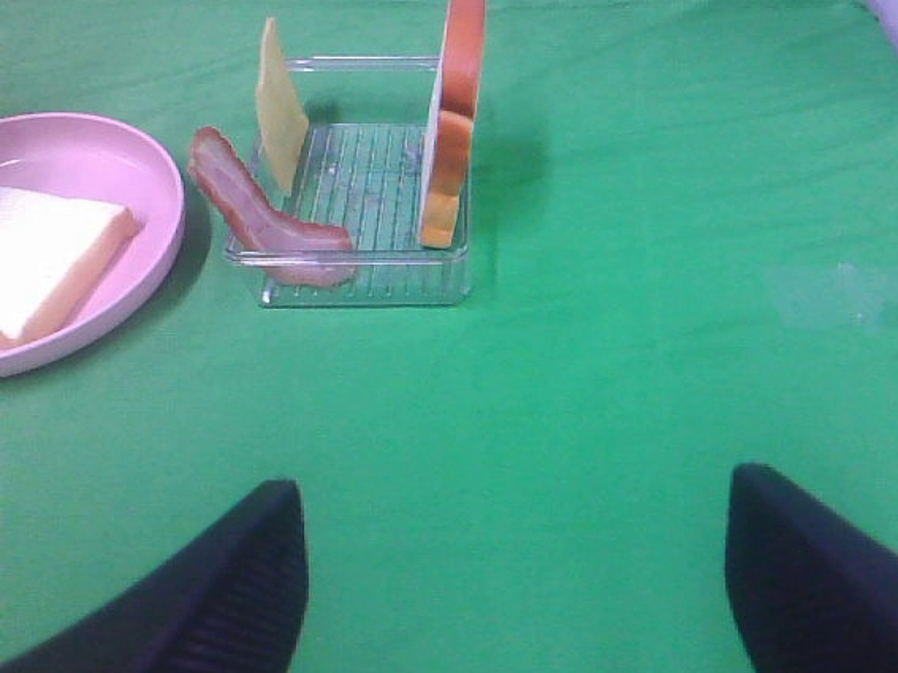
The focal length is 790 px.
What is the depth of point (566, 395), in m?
0.42
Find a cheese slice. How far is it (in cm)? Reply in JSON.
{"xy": [282, 121], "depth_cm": 51.8}
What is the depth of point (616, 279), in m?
0.48
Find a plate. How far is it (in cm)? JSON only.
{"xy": [57, 152], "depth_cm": 53.3}
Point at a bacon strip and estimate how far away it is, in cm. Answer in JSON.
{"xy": [262, 227], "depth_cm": 44.8}
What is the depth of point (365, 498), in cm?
38.7
